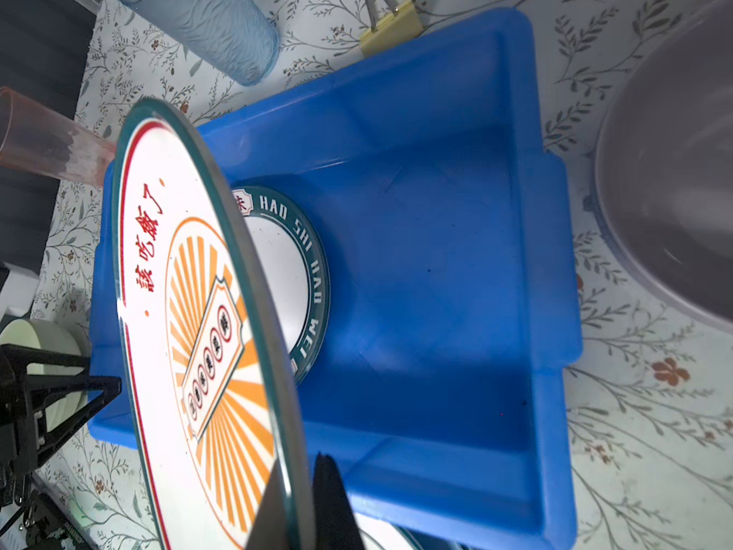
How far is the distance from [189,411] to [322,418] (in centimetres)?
15.1

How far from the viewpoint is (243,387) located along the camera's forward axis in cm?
12.9

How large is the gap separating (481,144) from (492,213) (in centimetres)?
5.0

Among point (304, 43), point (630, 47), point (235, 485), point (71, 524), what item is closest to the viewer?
point (235, 485)

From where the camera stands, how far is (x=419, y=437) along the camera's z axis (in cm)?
28.1

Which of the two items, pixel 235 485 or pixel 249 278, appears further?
pixel 235 485

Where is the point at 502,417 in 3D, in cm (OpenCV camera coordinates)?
(8.7, 8.9, 26.4)

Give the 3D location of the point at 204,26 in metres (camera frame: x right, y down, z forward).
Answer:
(-0.143, -0.204, 0.297)

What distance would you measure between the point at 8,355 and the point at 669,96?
0.478 metres

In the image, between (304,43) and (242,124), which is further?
(304,43)

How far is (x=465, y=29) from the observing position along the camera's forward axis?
20.1 centimetres

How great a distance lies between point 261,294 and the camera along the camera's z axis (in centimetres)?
6.8

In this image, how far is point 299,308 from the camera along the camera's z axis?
1.026 feet

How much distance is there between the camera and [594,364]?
254 mm

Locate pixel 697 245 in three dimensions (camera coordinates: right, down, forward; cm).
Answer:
(18.3, -1.6, 24.1)

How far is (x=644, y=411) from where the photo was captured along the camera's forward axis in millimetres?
243

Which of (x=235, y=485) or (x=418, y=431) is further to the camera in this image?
(x=418, y=431)

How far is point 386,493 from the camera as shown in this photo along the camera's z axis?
0.203m

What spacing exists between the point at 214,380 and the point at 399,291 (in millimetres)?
174

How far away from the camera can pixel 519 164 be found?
18.6 centimetres

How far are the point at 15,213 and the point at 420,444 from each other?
70.8 cm

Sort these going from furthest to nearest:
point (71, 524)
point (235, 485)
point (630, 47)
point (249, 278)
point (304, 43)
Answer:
point (71, 524) > point (304, 43) > point (630, 47) > point (235, 485) > point (249, 278)

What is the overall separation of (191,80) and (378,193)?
1.008ft
